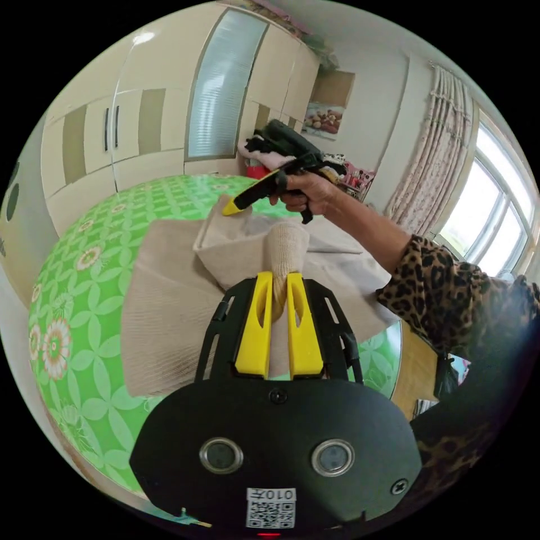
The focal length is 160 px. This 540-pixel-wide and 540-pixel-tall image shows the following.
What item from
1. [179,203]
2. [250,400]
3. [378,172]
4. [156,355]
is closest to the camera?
[250,400]

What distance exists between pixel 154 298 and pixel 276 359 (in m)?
0.21

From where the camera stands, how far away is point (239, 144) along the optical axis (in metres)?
1.02

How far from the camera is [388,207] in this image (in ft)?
4.57

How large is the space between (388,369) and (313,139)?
2.41 metres

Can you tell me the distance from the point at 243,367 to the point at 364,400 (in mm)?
52

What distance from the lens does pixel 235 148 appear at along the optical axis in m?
1.04

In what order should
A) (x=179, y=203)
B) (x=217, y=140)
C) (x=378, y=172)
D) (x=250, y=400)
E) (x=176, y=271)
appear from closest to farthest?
(x=250, y=400) < (x=176, y=271) < (x=179, y=203) < (x=217, y=140) < (x=378, y=172)

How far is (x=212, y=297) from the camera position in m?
0.24

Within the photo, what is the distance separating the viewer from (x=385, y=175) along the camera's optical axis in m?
1.28

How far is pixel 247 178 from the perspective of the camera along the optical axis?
30.67 inches

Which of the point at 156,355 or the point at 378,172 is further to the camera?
the point at 378,172

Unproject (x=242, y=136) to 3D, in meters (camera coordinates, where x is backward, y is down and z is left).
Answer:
(-1.004, -1.170, 0.248)

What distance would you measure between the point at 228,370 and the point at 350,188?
2.13m

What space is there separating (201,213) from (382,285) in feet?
1.78

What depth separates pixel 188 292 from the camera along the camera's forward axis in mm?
235

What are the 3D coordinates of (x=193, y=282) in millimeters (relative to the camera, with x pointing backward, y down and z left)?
(-251, 11, 134)

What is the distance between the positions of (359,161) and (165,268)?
7.191ft

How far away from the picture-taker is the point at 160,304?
0.21m

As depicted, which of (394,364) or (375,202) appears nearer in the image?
(394,364)

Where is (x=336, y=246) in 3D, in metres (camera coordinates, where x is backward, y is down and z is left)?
(-0.431, -0.086, -0.186)

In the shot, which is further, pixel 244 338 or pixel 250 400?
pixel 244 338

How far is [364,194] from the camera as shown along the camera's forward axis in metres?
1.55
